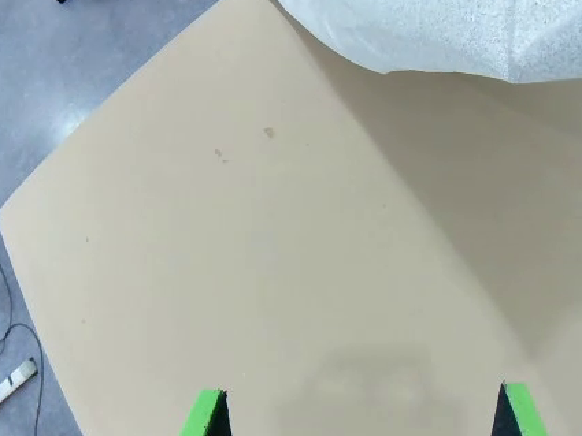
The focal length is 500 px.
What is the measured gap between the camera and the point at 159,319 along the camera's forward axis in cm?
49.2

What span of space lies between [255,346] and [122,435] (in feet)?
0.627

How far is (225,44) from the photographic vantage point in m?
0.529

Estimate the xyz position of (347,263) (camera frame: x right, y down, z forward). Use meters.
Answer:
(0.050, 0.040, 0.439)

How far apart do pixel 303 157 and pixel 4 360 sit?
1.813 meters

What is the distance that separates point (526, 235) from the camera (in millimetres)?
391

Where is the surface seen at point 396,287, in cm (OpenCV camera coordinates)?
(9.2, 6.0, 42.0)

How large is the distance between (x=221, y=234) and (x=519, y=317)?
290 mm

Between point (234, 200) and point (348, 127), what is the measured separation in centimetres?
13.2

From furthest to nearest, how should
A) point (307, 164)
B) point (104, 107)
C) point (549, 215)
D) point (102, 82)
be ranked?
1. point (102, 82)
2. point (104, 107)
3. point (307, 164)
4. point (549, 215)

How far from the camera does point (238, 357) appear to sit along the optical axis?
1.494 feet

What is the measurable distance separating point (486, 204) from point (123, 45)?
1.728 meters

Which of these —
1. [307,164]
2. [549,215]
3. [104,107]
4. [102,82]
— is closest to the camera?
[549,215]

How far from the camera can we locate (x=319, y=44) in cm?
49.1

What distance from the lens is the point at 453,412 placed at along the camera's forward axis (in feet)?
1.254

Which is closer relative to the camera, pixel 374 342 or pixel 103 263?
pixel 374 342

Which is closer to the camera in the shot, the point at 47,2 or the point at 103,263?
the point at 103,263

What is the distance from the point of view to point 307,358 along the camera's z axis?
1.423ft

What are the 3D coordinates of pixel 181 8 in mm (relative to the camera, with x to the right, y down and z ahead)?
(-406, -791, 1721)

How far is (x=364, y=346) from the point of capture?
41.9 centimetres

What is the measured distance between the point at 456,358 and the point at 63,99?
6.215ft

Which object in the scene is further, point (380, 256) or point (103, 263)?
point (103, 263)

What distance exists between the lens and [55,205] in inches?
22.50
